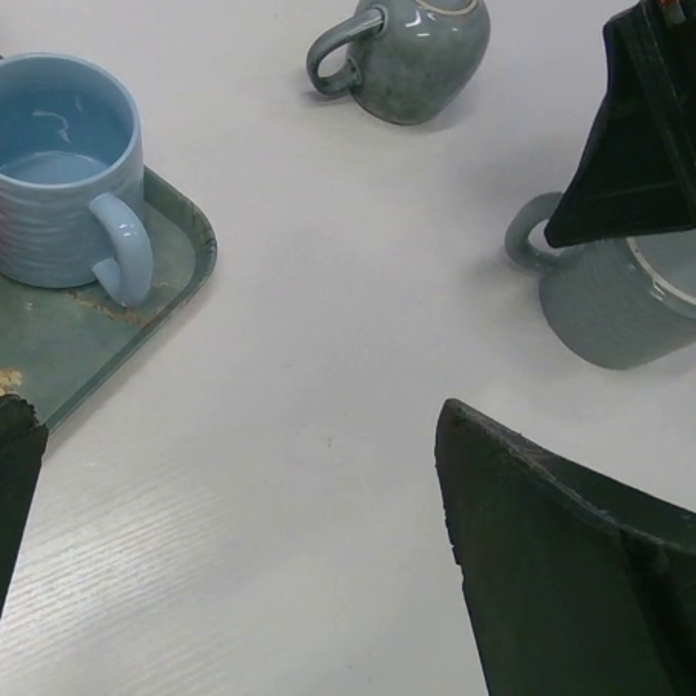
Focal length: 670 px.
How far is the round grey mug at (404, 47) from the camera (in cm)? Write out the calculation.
Real span ≈ 9.1 cm
Edge pixels: (359, 2), (453, 96)
Span in the image = √((453 - 359)² + (96 - 2)²) = 133 px
Depth = focal length × real span / span in the image = 670 × 9.1 / 133 = 45.8 cm
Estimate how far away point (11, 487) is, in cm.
13.2
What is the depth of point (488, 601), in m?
0.112
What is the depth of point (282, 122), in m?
0.479
